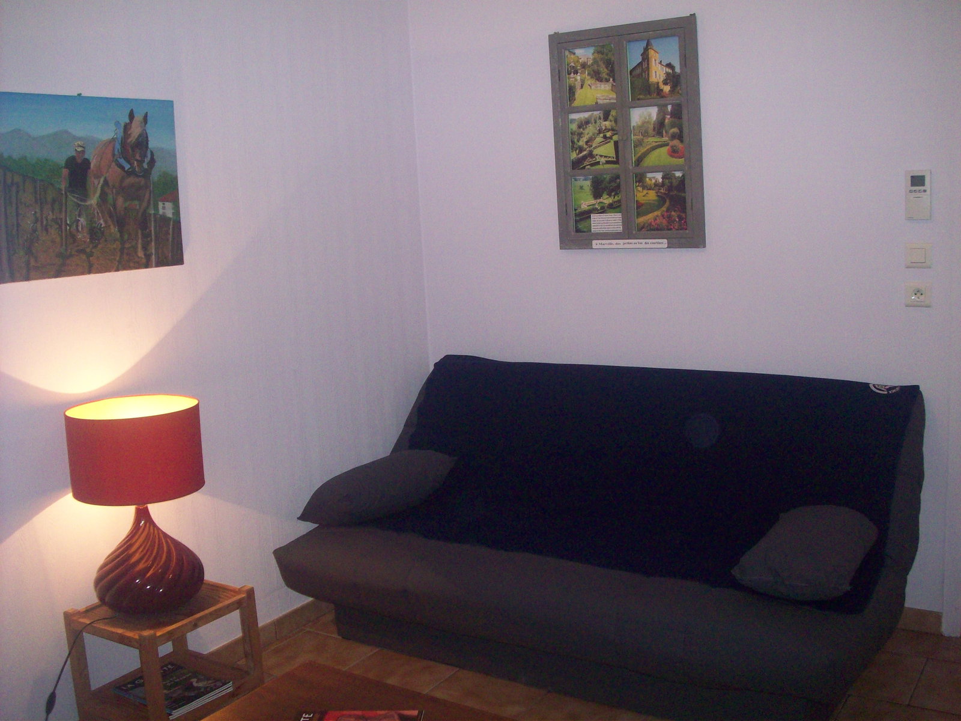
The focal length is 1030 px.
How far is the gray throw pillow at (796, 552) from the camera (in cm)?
289.1
